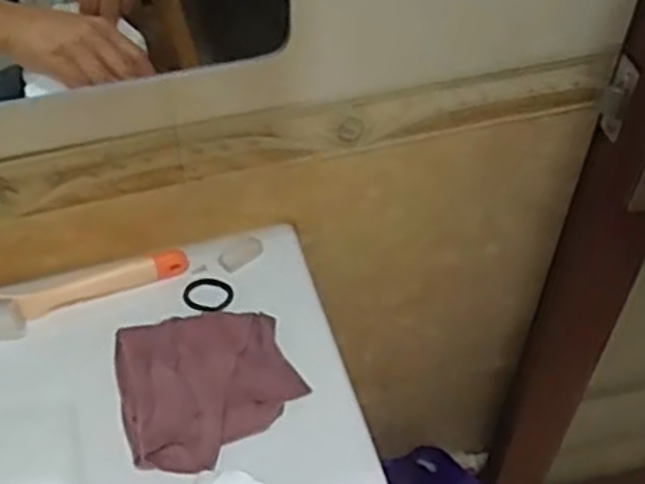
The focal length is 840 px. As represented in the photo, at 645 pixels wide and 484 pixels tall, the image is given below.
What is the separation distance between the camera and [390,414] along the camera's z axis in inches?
46.93

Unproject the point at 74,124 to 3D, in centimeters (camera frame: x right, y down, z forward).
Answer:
(-19.4, -9.2, 65.5)

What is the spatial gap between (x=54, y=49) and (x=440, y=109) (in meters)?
0.340

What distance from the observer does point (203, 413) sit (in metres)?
0.646

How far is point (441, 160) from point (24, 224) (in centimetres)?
38.0

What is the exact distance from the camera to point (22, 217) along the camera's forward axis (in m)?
0.700

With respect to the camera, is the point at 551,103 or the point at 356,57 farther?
the point at 551,103

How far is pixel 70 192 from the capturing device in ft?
2.265

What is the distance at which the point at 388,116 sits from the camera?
2.379ft

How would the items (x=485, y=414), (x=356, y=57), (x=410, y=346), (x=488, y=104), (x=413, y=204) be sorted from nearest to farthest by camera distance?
(x=356, y=57) < (x=488, y=104) < (x=413, y=204) < (x=410, y=346) < (x=485, y=414)

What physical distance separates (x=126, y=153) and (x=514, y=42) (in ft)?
1.091

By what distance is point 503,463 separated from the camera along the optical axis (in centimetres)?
100.1

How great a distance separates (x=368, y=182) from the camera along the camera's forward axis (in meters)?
0.781

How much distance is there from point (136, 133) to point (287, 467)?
0.936 feet

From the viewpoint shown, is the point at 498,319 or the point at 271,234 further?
the point at 498,319

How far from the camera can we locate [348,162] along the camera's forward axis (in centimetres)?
75.3

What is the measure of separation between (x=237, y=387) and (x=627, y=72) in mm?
373

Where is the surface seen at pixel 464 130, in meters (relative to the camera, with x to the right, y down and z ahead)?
(0.132, -0.103, 0.773)

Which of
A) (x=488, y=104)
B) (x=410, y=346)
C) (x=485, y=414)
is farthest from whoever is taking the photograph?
(x=485, y=414)

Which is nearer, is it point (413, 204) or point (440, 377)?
point (413, 204)

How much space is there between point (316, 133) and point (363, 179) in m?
0.083

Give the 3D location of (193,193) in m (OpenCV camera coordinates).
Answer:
(-0.114, -0.043, 0.741)

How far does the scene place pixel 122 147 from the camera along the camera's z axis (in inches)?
26.40
